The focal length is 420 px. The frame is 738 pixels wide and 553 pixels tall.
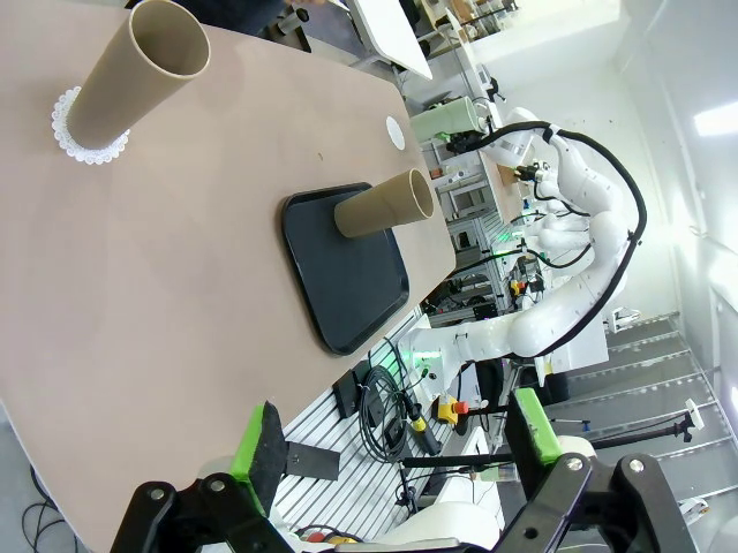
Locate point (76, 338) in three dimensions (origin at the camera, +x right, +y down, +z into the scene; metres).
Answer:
(-0.266, 0.053, 0.316)

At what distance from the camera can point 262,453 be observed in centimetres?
11.6

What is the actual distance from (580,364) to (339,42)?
2688 millimetres

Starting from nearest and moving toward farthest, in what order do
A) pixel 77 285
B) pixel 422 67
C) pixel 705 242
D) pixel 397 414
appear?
pixel 77 285
pixel 397 414
pixel 422 67
pixel 705 242

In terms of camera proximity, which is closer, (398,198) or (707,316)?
(398,198)

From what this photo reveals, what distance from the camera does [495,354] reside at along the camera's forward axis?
42.34 inches

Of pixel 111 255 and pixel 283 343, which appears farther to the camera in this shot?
pixel 283 343

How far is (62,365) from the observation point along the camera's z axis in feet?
0.97

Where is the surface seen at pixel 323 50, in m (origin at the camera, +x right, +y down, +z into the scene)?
(-0.280, -1.492, 2.408)

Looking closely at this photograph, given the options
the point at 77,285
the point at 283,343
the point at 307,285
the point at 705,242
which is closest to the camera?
the point at 77,285

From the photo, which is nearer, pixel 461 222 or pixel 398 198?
pixel 398 198

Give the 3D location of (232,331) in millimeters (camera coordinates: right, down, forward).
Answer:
(-162, 61, 483)

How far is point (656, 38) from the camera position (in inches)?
111.96

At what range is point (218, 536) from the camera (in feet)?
0.30

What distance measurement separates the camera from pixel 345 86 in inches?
34.67

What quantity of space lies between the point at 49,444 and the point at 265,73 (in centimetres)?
63.2

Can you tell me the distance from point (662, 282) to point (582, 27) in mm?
3104

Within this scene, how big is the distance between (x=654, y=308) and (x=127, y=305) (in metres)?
5.46

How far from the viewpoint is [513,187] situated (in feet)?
9.34

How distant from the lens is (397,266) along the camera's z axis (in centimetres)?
88.5

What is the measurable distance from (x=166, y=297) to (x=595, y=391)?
15.675 feet

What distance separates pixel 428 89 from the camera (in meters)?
3.85

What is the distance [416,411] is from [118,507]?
2.831 ft
